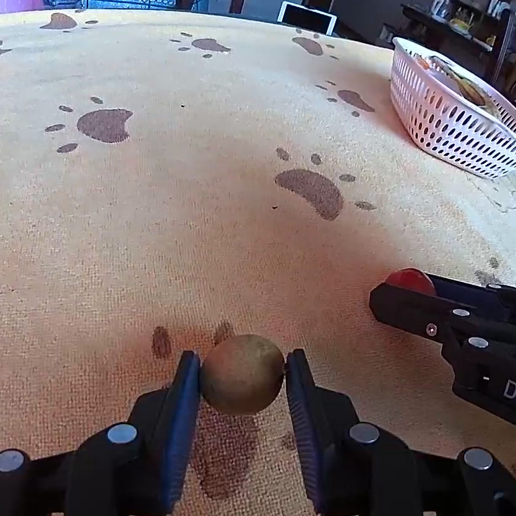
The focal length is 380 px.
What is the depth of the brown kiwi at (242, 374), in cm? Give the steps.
True size ≈ 2.6 cm
Opposite edges: (242, 334), (242, 416)
Size in the image = 416 − 334 = 82 px
Depth = focal length × true size / size in the image = 380 × 2.6 / 82 = 12.0 cm
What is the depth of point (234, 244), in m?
0.189
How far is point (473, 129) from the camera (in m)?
0.263
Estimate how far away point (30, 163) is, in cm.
18.9
